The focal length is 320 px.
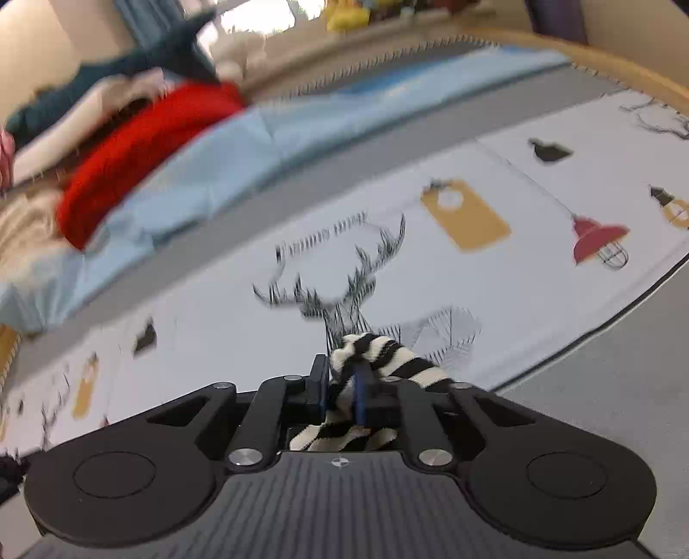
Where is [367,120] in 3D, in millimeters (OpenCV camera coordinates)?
(45, -307, 527)

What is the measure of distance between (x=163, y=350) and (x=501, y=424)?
1.356 ft

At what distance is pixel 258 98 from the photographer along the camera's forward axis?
98.3cm

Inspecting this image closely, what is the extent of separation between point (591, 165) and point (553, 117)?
0.152 m

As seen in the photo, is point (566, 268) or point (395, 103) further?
point (395, 103)

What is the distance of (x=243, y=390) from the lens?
0.284 metres

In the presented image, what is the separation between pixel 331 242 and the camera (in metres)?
0.372

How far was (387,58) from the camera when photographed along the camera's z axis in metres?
0.925

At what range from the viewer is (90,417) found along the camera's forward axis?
0.350 meters

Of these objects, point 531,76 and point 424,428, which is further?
point 531,76

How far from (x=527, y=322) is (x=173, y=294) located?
18.41 inches

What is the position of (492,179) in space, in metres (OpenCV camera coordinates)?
(0.176, -0.130, 0.335)

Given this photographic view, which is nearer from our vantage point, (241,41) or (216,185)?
(216,185)

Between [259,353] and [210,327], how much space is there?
9.7 cm

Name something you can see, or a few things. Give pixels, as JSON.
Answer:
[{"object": "black-and-white striped garment", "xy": [390, 359]}]

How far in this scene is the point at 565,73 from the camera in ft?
1.512

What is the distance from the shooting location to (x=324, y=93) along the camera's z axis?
844 millimetres

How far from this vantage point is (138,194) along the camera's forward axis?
59.3 centimetres
